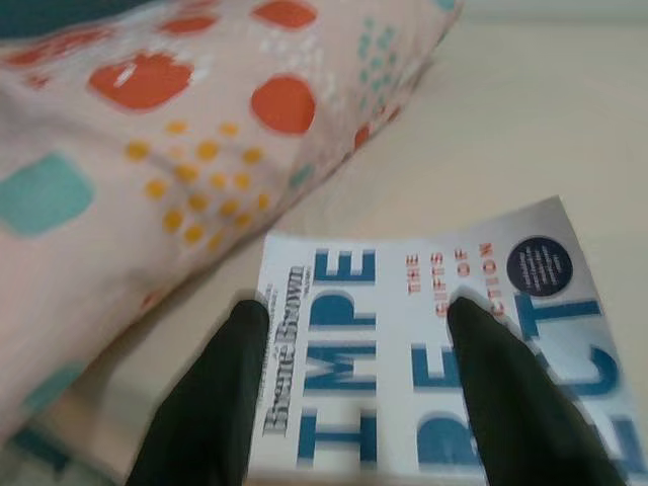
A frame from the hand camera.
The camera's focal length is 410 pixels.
> The point at column 434, row 420 vs the point at column 78, row 446, which is nearer the lens?
the point at column 434, row 420
> Is the point at column 485, row 92 nearer to the point the photo was taken from than the point at column 132, row 131? (Y/N)
N
> depth of the point at column 138, row 26
about 14.7 in
